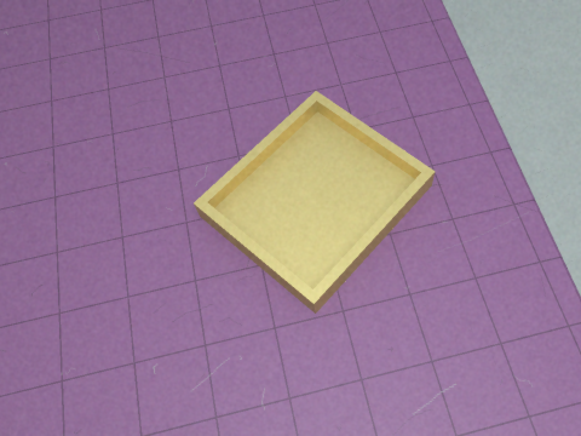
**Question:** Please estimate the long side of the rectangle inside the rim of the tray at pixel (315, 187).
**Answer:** ~7 cm

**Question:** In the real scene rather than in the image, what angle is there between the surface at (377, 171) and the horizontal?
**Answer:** ~0 deg

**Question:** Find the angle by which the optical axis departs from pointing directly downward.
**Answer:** ~28 deg

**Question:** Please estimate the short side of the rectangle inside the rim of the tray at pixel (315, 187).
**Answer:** ~6 cm

